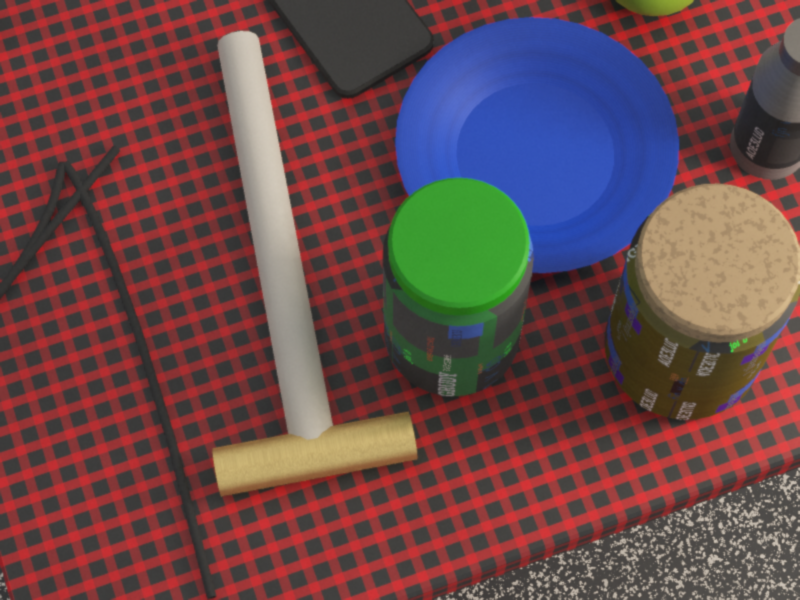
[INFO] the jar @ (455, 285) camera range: 930 mm
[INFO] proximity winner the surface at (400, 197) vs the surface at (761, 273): the surface at (761, 273)
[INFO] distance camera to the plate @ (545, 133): 1110 mm
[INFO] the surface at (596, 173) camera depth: 1101 mm
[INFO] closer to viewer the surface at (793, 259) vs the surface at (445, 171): the surface at (793, 259)
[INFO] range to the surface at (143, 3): 1147 mm
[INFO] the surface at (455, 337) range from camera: 959 mm
